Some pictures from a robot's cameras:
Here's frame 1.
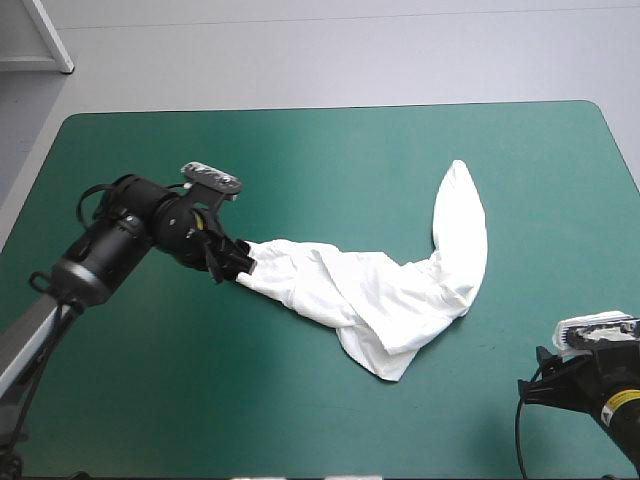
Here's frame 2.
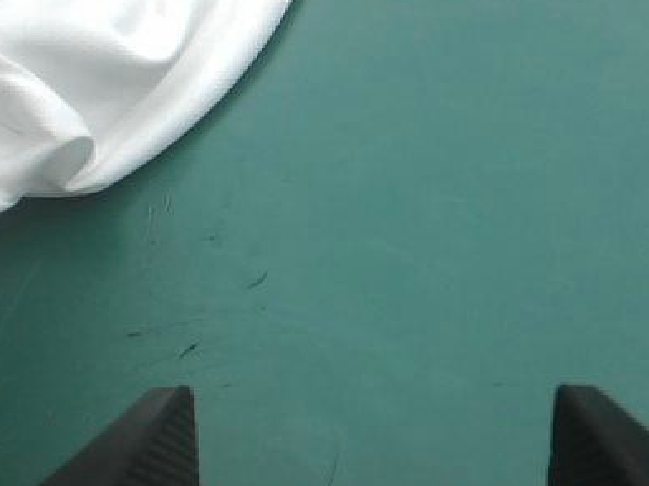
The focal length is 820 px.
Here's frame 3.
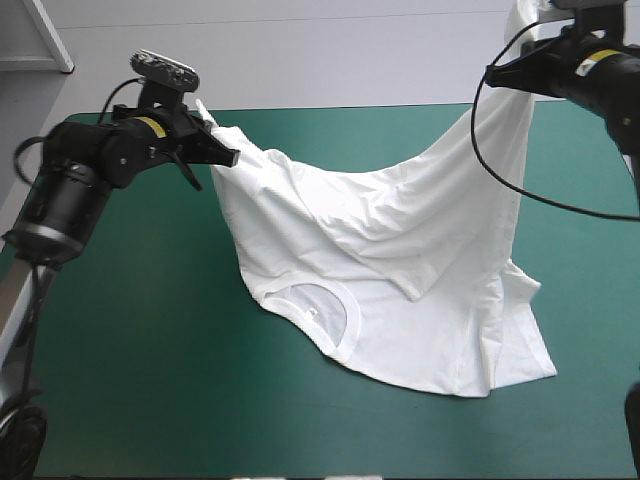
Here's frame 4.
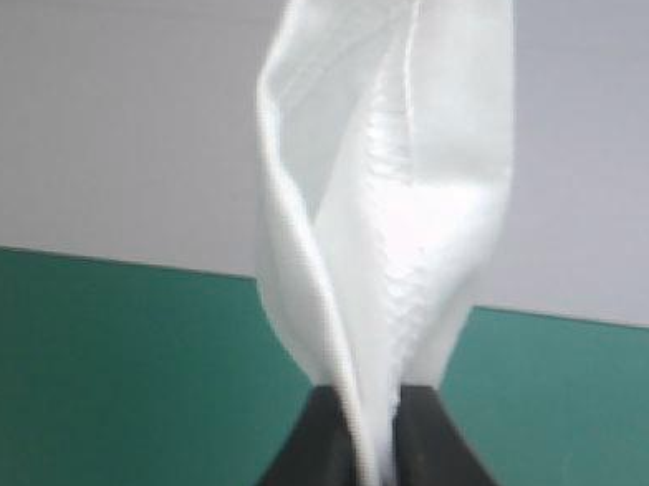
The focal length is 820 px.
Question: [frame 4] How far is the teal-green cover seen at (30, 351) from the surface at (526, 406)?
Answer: 356 mm

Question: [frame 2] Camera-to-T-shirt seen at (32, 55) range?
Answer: 267 mm

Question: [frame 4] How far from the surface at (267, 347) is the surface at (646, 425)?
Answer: 268 mm

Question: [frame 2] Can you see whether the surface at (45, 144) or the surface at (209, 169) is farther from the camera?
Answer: the surface at (209, 169)

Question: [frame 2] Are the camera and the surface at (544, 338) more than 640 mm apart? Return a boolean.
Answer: false

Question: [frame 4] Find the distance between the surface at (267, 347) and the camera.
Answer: 603 mm

